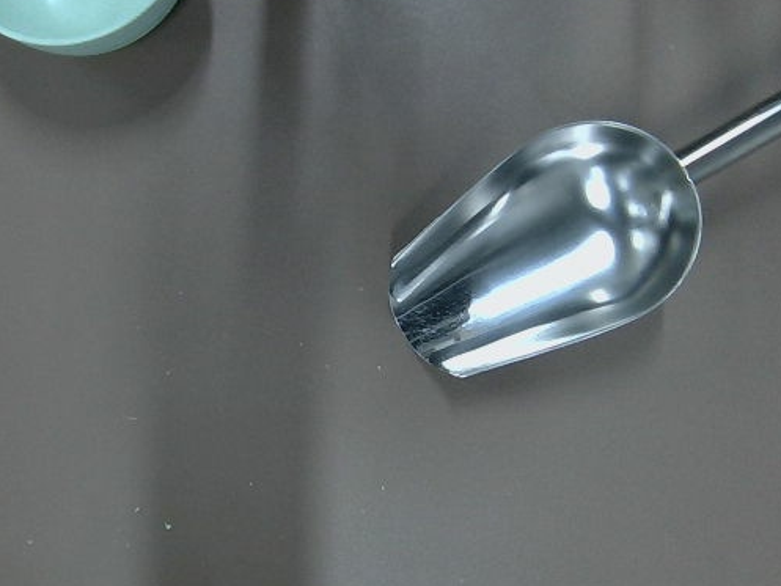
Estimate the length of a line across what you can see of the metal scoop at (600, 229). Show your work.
Real size ~ 9.7 cm
Edge pixels: (567, 126), (630, 319)
Size in pixels = sqrt((630 - 567)**2 + (319 - 126)**2) = 203 px
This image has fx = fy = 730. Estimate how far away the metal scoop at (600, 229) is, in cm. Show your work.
Depth = focal length * real size / size in pixels = 730 * 9.7 / 203 = 34.9 cm
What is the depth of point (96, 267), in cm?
40.9
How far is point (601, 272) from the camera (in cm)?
34.7
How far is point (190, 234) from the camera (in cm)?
40.3
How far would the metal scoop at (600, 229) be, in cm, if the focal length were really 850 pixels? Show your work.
Depth = focal length * real size / size in pixels = 850 * 9.7 / 203 = 40.6 cm
